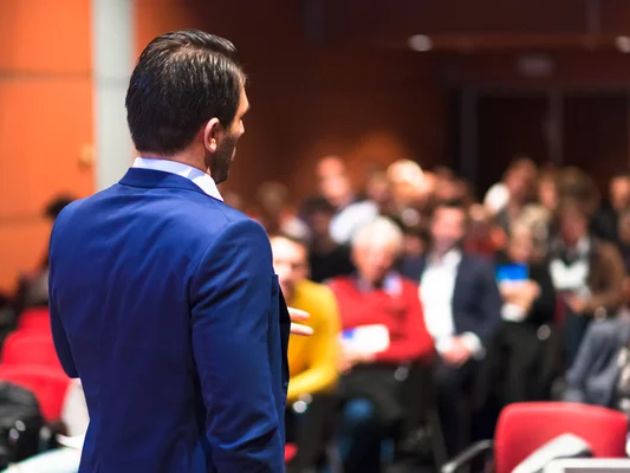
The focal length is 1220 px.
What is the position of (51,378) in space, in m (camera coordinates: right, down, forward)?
(-1.08, 0.58, 5.01)

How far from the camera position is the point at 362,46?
12910mm

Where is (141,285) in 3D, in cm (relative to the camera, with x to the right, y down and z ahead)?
(-25, 7, 175)

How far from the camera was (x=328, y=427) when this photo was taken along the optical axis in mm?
5734

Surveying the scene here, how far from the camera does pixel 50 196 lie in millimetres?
8879

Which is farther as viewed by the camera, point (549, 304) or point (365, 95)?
point (365, 95)

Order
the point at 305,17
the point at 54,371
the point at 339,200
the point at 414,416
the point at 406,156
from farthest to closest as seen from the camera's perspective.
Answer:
the point at 406,156
the point at 305,17
the point at 339,200
the point at 414,416
the point at 54,371

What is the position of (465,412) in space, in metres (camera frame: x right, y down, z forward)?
(0.90, 1.05, 7.31)

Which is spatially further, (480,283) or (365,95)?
(365,95)

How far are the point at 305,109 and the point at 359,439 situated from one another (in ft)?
24.1

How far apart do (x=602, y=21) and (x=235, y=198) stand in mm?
4322

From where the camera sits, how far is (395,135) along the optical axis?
15.4 meters

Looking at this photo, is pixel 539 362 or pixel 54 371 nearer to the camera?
pixel 54 371

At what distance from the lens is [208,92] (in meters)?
1.77

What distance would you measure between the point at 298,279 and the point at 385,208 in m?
4.03

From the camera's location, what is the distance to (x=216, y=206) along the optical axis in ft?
5.84

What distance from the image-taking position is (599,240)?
32.6 feet

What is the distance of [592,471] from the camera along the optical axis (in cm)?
267

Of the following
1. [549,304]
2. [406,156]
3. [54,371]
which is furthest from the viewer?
[406,156]

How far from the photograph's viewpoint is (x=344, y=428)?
20.4 ft

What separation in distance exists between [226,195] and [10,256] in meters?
1.95

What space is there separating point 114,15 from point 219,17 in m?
1.99

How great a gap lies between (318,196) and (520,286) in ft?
7.30
